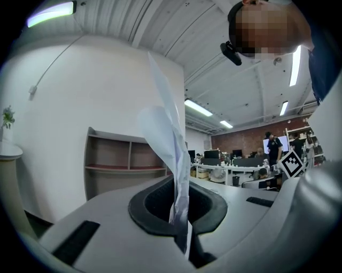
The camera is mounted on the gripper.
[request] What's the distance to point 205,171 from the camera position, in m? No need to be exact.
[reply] Seen from the camera, point 205,171 lies at a depth of 3.13 metres.
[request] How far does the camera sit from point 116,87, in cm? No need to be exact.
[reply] Relative to the camera, point 116,87 sits at a depth of 63 centimetres.
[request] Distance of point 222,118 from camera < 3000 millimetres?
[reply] No
